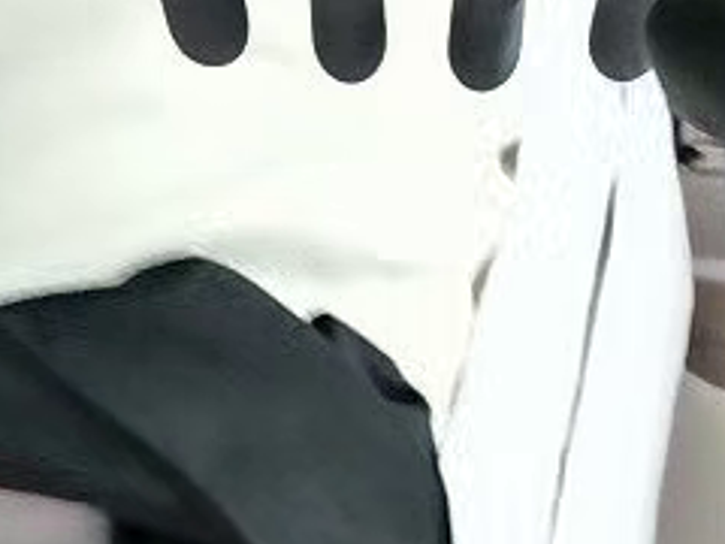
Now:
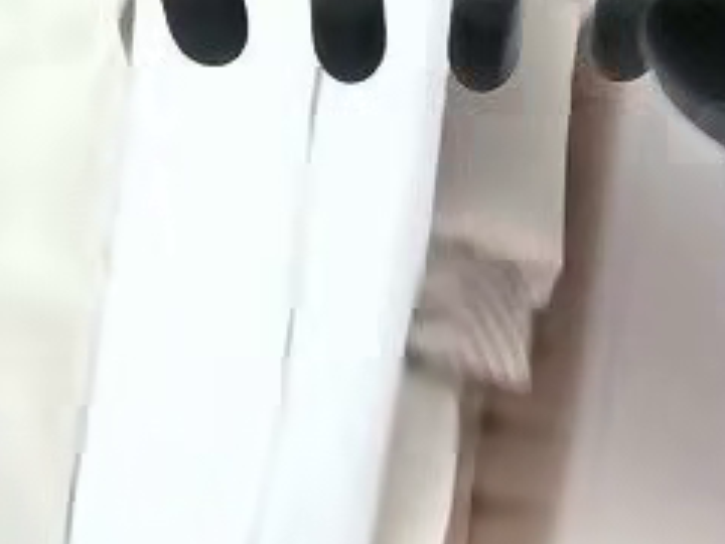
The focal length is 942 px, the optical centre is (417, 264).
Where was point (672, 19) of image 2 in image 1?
on the gripper
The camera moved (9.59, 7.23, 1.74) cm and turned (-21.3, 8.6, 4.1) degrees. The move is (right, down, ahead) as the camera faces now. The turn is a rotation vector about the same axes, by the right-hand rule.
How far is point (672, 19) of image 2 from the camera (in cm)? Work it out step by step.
Same point in image 1: it moves with the camera, so can't triangulate
Depth ≈ 6.5 cm
